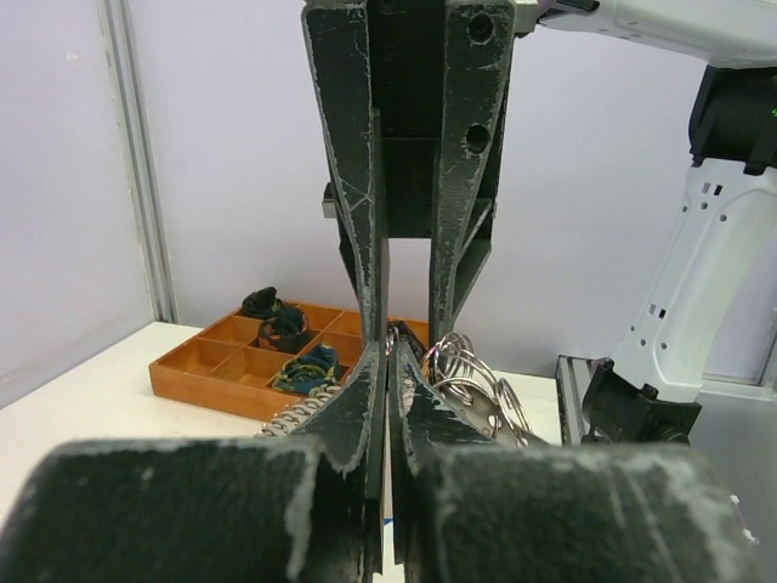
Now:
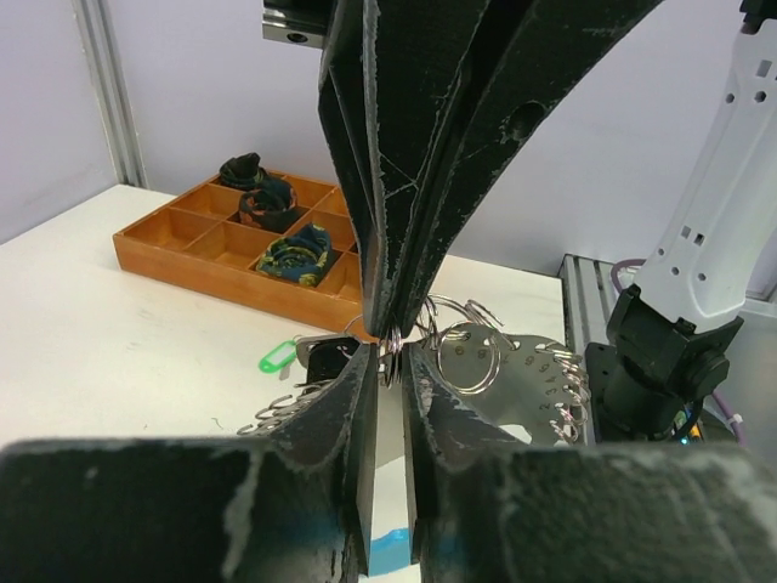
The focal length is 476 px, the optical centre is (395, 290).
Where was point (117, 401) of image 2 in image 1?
hidden
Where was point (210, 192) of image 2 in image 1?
[233, 323]
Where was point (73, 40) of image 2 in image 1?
[127, 209]
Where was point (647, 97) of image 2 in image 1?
[603, 214]
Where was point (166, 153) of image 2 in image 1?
[197, 292]
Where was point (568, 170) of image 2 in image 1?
[548, 280]
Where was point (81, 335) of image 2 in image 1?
hidden
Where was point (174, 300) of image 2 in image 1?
[199, 420]
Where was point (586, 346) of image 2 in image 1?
[581, 439]
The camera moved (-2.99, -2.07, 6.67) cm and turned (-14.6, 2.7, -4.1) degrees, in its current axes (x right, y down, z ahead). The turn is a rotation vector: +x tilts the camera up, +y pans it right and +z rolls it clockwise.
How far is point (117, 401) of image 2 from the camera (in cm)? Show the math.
Same point in image 1: hidden, so can't triangulate
Depth ~ 41.7 cm
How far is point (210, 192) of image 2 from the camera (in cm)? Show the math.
Same point in image 1: (233, 323)
Lens distortion: small
With the camera's turn undone = (233, 323) rotated by (14.6, -2.7, 4.1) degrees = (207, 187)
Disparity in y = 187 - 192 = -5 px, too small to triangulate
Depth ~ 67.9 cm
